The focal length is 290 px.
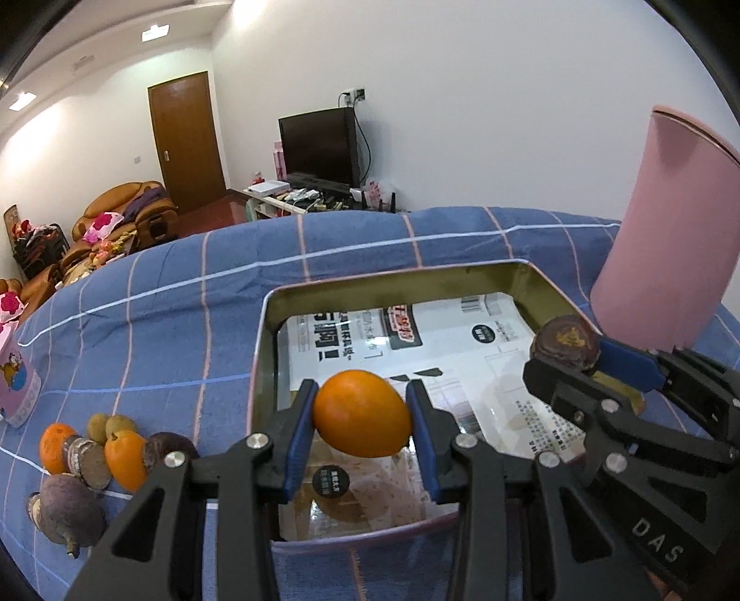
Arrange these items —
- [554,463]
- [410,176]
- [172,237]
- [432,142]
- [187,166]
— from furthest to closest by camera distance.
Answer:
1. [187,166]
2. [172,237]
3. [410,176]
4. [432,142]
5. [554,463]

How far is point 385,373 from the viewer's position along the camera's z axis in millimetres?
180

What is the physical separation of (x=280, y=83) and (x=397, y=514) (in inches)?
100.37

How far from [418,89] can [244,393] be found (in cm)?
134.0

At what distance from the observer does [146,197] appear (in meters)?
2.37

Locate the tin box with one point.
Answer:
[264,352]

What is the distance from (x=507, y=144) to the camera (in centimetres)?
80.6

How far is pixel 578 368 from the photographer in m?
0.09

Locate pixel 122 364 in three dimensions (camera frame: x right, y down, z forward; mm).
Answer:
(-216, 44, 185)

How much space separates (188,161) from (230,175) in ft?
2.27

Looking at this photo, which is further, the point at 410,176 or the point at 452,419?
the point at 410,176

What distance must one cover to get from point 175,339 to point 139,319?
2.01 inches

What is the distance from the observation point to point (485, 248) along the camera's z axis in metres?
0.23

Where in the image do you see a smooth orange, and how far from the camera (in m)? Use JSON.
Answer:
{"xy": [363, 419], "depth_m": 0.096}

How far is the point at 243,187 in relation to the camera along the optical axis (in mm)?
3208

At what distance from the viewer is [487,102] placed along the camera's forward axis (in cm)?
75.9

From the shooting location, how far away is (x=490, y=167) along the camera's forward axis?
914 mm

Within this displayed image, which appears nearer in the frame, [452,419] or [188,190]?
[452,419]

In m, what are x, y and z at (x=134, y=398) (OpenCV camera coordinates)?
(-0.180, 0.066, 0.164)
